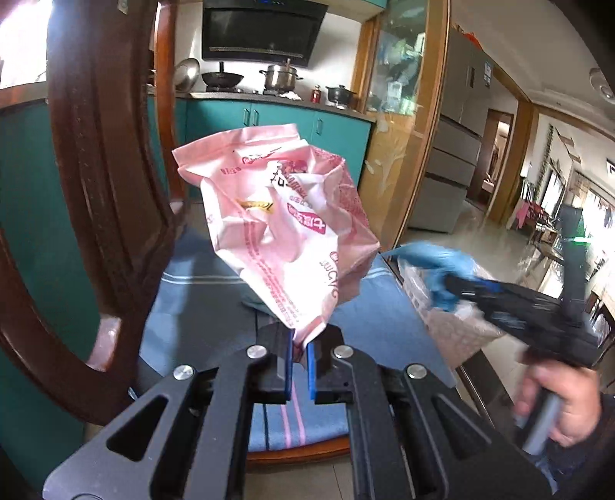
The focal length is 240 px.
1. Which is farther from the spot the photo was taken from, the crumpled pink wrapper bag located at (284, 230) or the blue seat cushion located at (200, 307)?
the blue seat cushion
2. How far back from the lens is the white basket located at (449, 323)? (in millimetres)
298 millimeters
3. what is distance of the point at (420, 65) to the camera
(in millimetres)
904 millimeters
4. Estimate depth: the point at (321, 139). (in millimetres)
1488 millimeters
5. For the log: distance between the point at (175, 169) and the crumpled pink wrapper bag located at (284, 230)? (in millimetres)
359 millimeters
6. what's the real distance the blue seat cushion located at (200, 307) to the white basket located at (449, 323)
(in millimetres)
380 millimeters
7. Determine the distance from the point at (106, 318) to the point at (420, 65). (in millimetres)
1596 millimeters
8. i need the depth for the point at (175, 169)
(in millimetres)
365 millimeters
